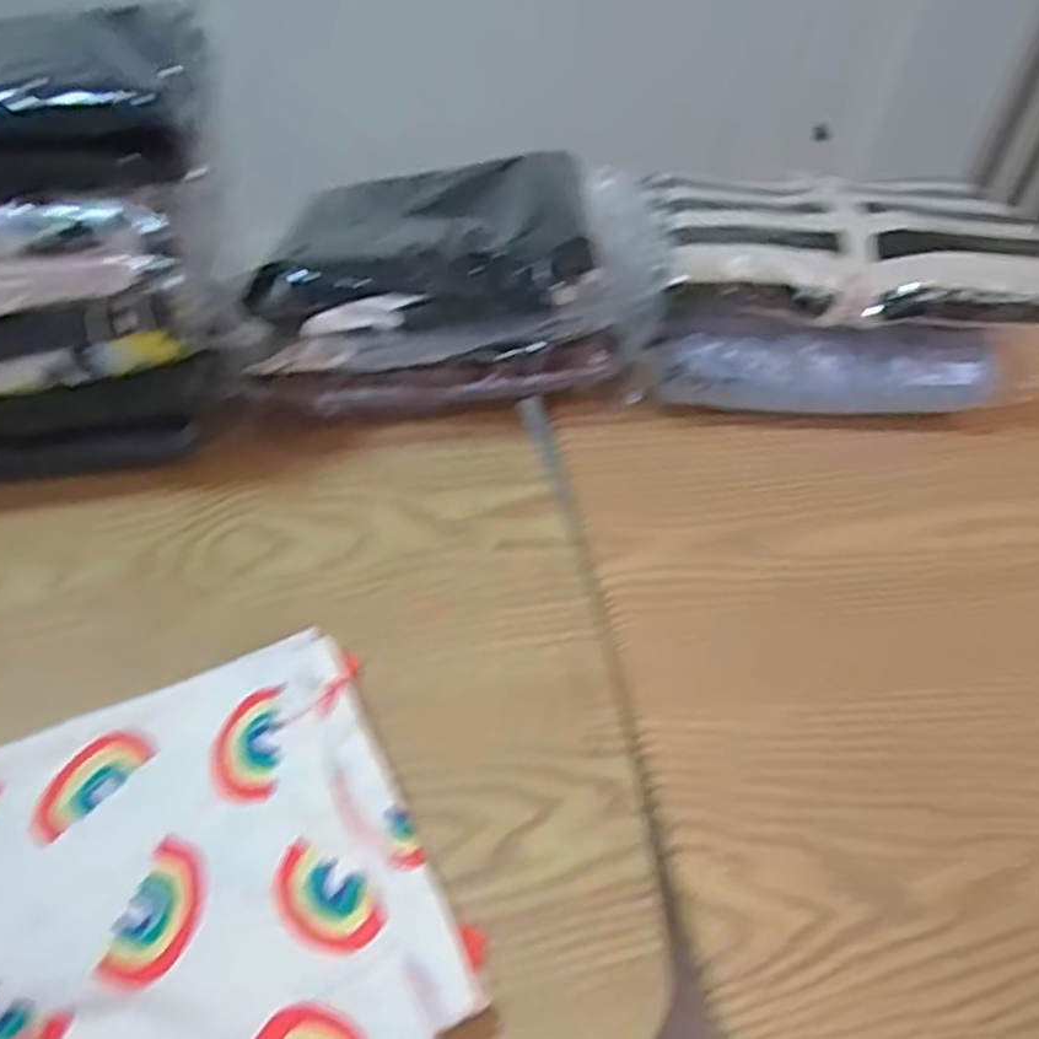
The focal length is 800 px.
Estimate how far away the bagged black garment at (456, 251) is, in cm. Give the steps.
Edge pixels: (254, 272), (661, 291)
Real size ≈ 27.1 cm
Size in the image = sqrt((661 - 254)^2 + (291 - 272)^2) = 407 px
Distance from the camera = focal length * real size / size in the image = 800 * 27.1 / 407 = 53.3 cm
